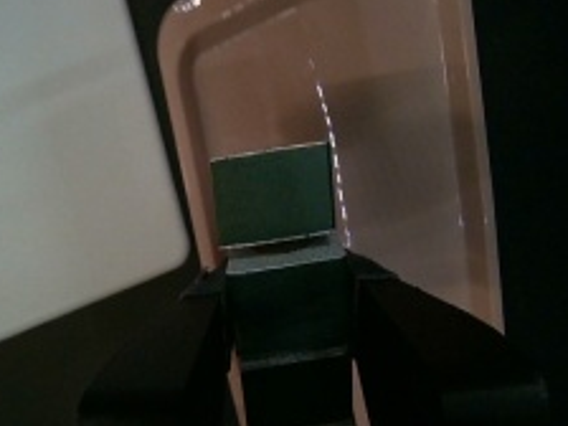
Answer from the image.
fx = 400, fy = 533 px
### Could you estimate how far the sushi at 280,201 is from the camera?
11.7 cm

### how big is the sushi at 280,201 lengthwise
3.3 cm

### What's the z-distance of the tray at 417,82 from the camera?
20.3 cm

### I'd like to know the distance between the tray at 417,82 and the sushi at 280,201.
12.3 cm

